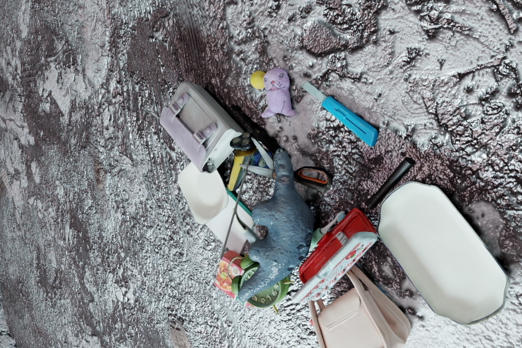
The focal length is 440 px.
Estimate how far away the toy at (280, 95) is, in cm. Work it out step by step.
Edges: (278, 67), (278, 113)
Physical size parallel to the image plane ≈ 10.0 cm
Size in the image = 113 - 67 = 46 px
Distance = focal length · physical size / size in the image = 440 · 10.0 / 46 = 95.7 cm
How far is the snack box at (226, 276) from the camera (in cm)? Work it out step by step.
Edges: (236, 252), (224, 292)
Physical size parallel to the image plane ≈ 10.9 cm
Size in the image = √((236 - 224)² + (292 - 252)²) = 42 px
Distance = focal length · physical size / size in the image = 440 · 10.9 / 42 = 114.2 cm
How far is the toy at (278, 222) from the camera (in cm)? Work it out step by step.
Edges: (279, 148), (253, 295)
Physical size parallel to the image plane ≈ 32.0 cm
Size in the image = √((279 - 253)² + (295 - 148)²) = 149 px
Distance = focal length · physical size / size in the image = 440 · 32.0 / 149 = 94.5 cm
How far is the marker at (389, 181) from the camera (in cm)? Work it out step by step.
Edges: (411, 158), (367, 207)
Physical size parallel to the image plane ≈ 12.5 cm
Size in the image = √((411 - 367)² + (207 - 158)²) = 66 px
Distance = focal length · physical size / size in the image = 440 · 12.5 / 66 = 83.3 cm
